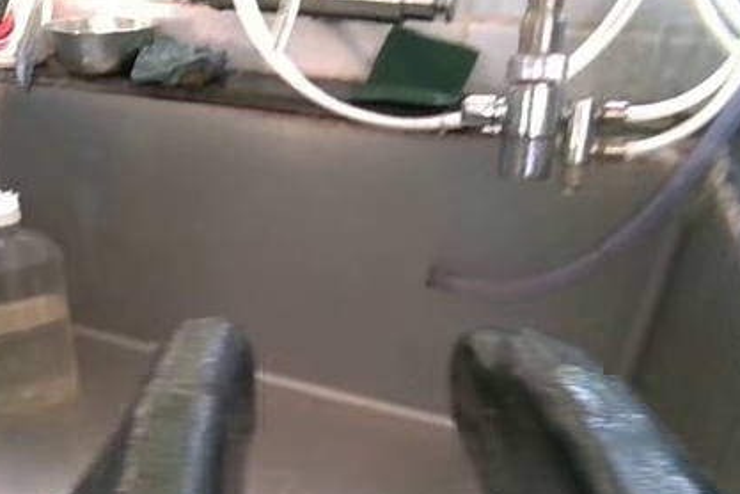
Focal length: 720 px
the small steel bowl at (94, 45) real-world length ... 7.1 cm.
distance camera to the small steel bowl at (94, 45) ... 51.5 cm.
